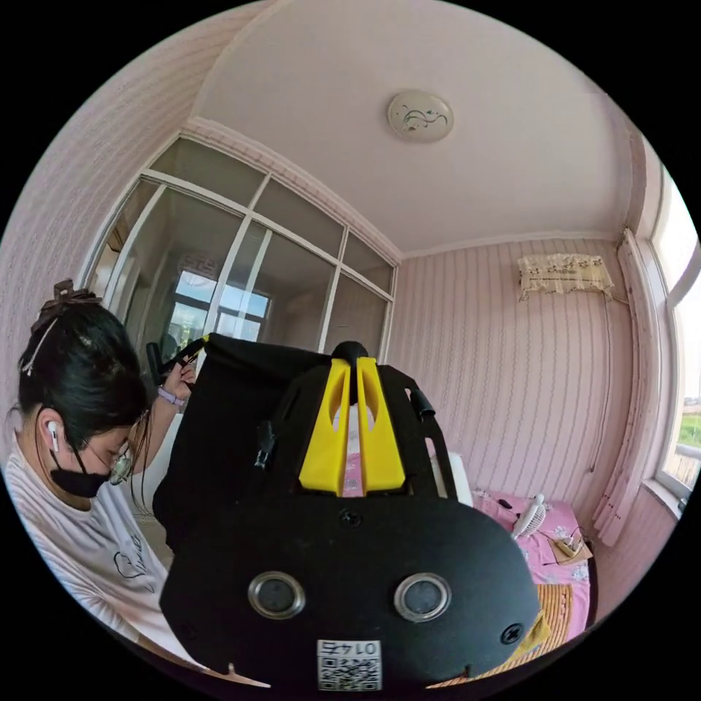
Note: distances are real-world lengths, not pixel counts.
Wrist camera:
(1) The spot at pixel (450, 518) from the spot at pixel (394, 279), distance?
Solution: 281.9cm
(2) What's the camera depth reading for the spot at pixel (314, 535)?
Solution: 3.9cm
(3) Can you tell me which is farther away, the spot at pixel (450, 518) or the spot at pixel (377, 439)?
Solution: The spot at pixel (377, 439)
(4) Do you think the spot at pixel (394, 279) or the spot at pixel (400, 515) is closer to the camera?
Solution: The spot at pixel (400, 515)
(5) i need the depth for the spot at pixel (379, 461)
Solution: 6.3cm
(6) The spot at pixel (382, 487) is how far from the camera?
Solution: 5.6cm
